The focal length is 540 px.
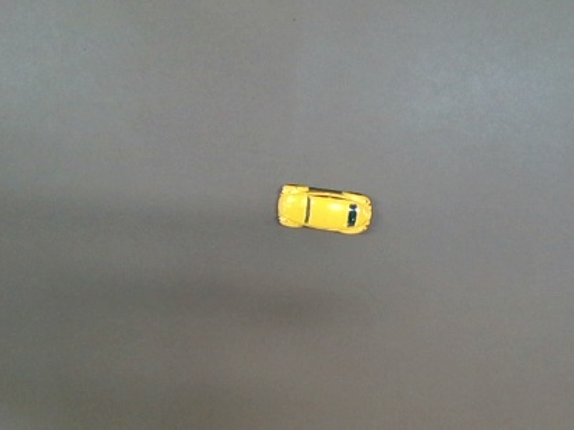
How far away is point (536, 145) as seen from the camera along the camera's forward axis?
0.584m

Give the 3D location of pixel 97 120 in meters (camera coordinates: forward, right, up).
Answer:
(0.673, -0.221, 0.110)

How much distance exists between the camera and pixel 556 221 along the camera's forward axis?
1.938 feet

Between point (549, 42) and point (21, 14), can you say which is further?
point (21, 14)

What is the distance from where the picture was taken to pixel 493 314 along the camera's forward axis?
24.35 inches

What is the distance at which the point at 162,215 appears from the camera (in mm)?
675

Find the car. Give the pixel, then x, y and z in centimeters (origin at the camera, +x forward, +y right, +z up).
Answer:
(326, 210), at (61.4, 4.5, 0.5)

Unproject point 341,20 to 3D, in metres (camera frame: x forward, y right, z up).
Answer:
(0.606, 0.062, 0.215)

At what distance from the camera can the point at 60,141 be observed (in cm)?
68.4

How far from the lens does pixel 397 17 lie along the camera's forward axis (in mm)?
595

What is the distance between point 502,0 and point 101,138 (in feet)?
1.584

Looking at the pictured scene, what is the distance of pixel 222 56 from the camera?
63.6 cm

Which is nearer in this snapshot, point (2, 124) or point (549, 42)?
point (549, 42)

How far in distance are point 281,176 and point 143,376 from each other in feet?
1.039

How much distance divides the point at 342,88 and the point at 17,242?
0.445 metres

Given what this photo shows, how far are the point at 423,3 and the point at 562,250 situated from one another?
32.0 centimetres

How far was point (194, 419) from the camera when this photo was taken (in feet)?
2.318
